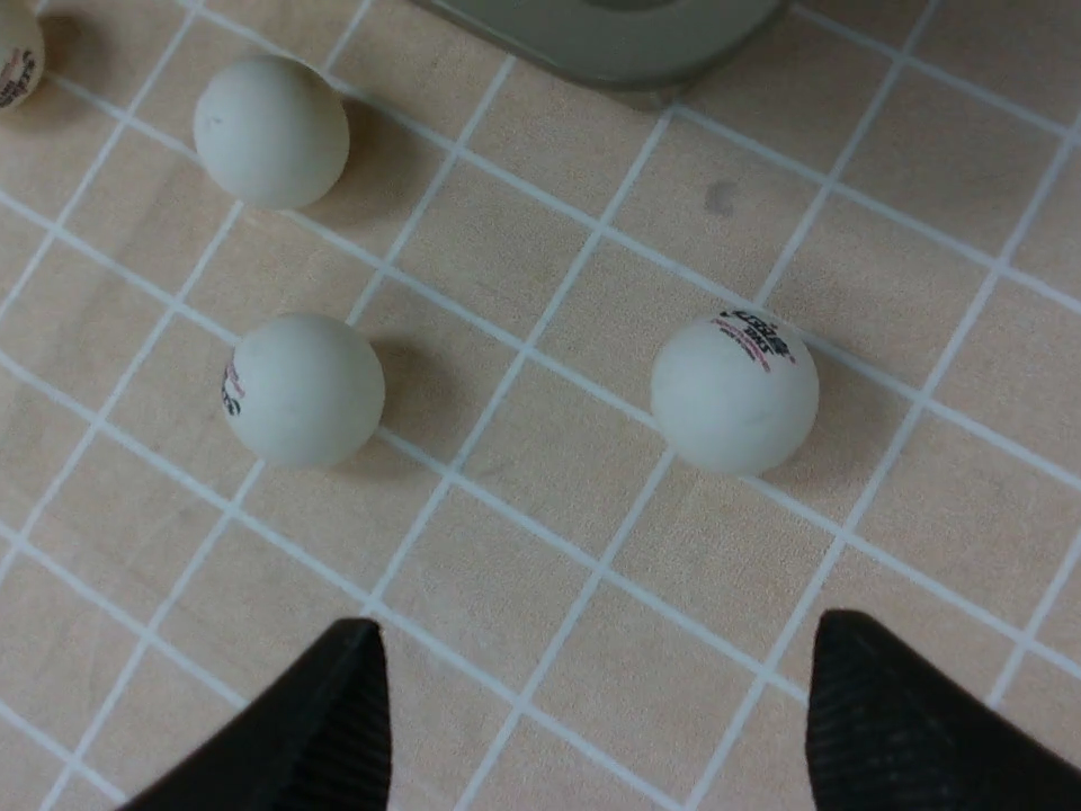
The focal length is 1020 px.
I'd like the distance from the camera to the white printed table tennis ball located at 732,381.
The camera is 23.0 cm from the white printed table tennis ball located at 732,381.

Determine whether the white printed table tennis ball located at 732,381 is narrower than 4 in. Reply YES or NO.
YES

